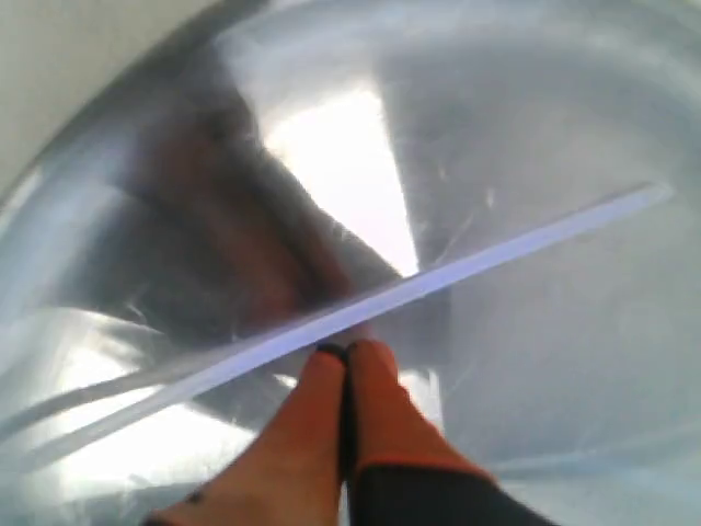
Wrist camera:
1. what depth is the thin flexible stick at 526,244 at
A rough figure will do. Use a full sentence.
In camera coordinates, the thin flexible stick at 526,244 has a depth of 139 mm.
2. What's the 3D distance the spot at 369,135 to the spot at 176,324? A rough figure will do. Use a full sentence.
In the real scene, the spot at 369,135 and the spot at 176,324 are separated by 64 mm, point to point.
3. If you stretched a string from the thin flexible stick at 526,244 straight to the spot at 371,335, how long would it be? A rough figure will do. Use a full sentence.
In the real scene, the thin flexible stick at 526,244 and the spot at 371,335 are separated by 46 mm, point to point.
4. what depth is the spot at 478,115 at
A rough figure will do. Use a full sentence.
The spot at 478,115 appears at a camera distance of 129 mm.
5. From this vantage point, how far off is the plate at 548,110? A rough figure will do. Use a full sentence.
The distance between the lens and the plate at 548,110 is 132 mm.
